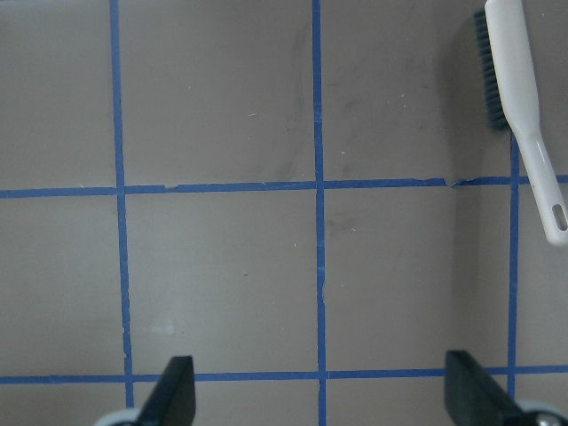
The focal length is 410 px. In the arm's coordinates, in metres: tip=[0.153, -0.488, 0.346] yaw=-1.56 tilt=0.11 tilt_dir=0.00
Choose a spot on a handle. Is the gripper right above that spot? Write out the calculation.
Handle: at (551, 204)
Where the gripper would land: (298, 261)
Offset right in the picture ≈ 0.258 m
Offset up in the picture ≈ 0.061 m
Picture right, in the arm's axes = (cos(yaw), sin(yaw)) = (cos(-1.56), sin(-1.56)) = (0.011, -1.000)
Picture up, in the arm's axes = (-sin(yaw), cos(yaw)) = (1.000, 0.011)
Move = offset right × picture right + offset up × picture up = 0.258 × (0.011, -1.000) + 0.061 × (1.000, 0.011) = (0.064, -0.257) m
New position = tip + move = (0.153, -0.488) + (0.064, -0.257) = (0.217, -0.745) m
Distance to move = √(0.064² + (-0.257)²) = 0.265 m
Lined up (within 0.02 m)? 0.265 ≥ 0.02, so no
